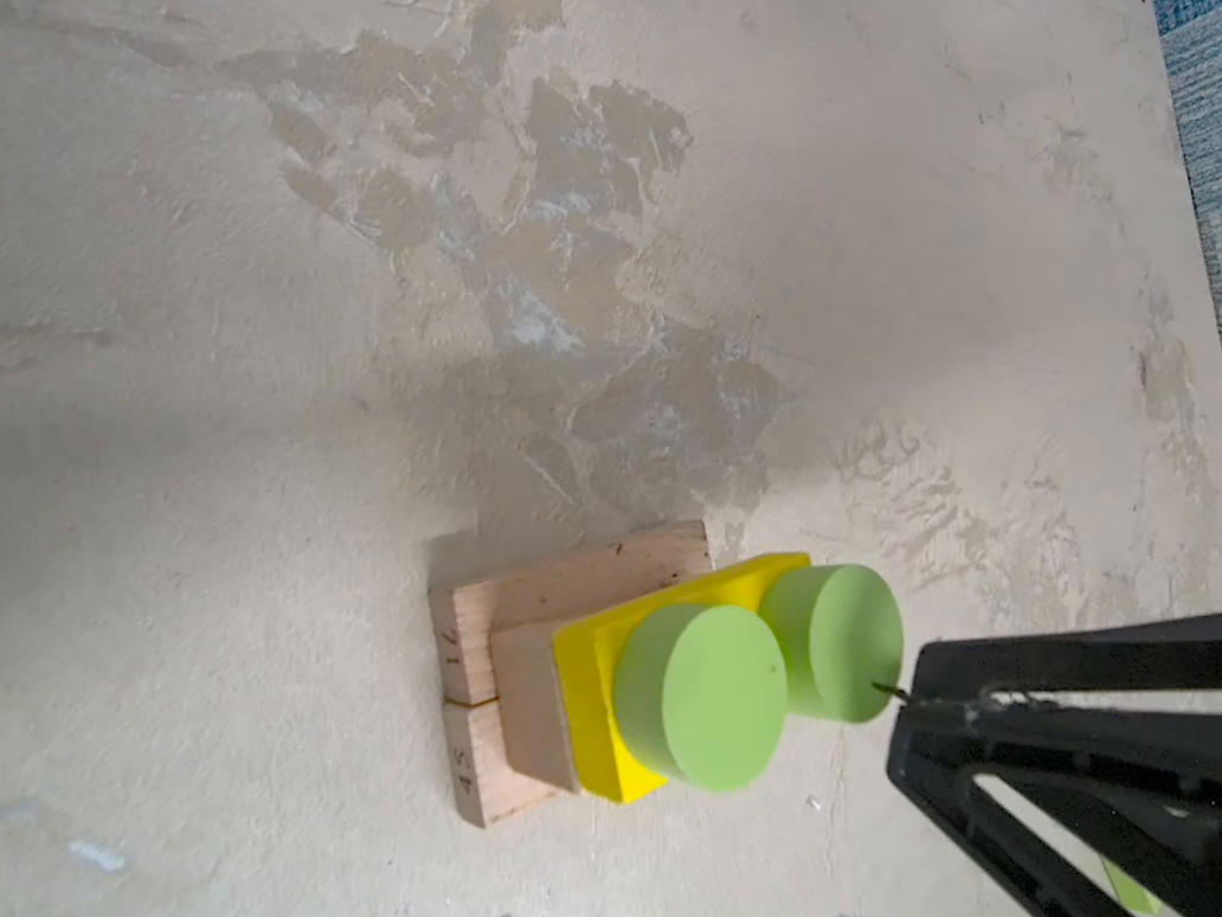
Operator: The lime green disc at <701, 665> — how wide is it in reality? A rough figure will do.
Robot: 0.03 meters.
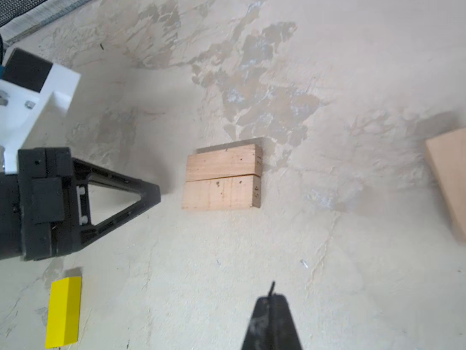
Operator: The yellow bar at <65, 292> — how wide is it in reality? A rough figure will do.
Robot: 0.03 meters.
